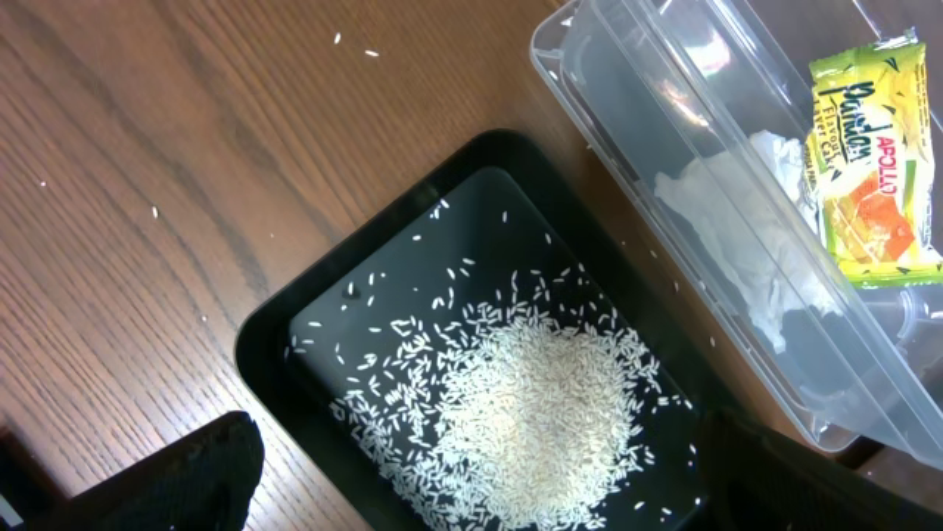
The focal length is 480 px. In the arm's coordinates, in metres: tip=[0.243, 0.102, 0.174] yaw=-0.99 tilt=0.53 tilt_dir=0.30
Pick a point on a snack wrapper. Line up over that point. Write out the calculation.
Snack wrapper: at (870, 149)
Going straight down, the gripper lands at: (422, 341)
Offset right in the image ≈ 0.235 m
Offset up in the image ≈ 0.107 m
Image right, in the arm's axes = (cos(yaw), sin(yaw)) = (cos(-0.99), sin(-0.99)) = (0.549, -0.836)
Image up, in the arm's axes = (-sin(yaw), cos(yaw)) = (0.836, 0.549)
Move = offset right * image right + offset up * image up = 0.235 * (0.549, -0.836) + 0.107 * (0.836, 0.549) = (0.218, -0.138) m
New position = tip + move = (0.243, 0.102) + (0.218, -0.138) = (0.461, -0.036) m
Distance to move = sqrt(0.218^2 + (-0.138)^2) = 0.258 m
Lined up before moving (within 0.02 m)? 0.258 >= 0.02, so no
